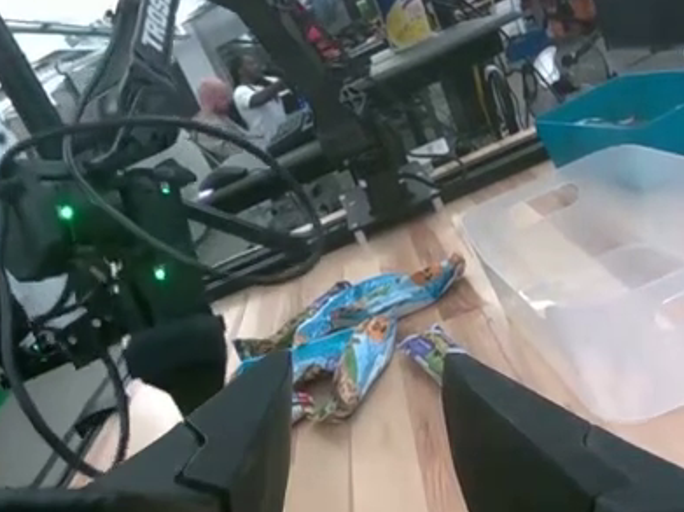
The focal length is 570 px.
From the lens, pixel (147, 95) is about 41.1 centimetres away.
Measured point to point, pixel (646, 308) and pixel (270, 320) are 43.9 centimetres apart.
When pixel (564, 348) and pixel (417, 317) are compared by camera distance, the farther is pixel (417, 317).
